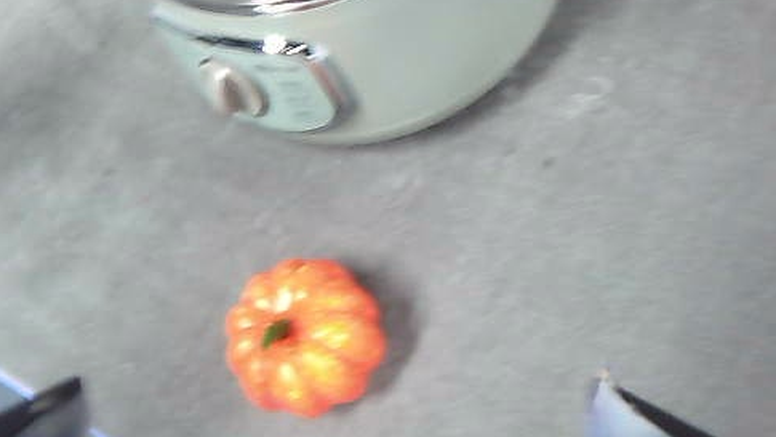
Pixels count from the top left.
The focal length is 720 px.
Up/down (gripper camera) from the gripper axis to the shiny pot bowl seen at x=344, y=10: Up.
the orange pumpkin approach depth from the jaw tips: 20.4 cm.
tool tip to the shiny pot bowl along axis: 22.9 cm.
the orange pumpkin lateral side vs the fingertips: Left.
